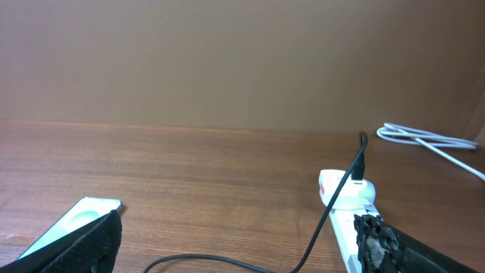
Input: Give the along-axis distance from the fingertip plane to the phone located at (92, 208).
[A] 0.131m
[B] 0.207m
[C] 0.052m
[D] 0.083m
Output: B
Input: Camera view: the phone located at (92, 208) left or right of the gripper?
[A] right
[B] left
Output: B
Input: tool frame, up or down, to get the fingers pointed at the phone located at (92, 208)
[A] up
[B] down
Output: B
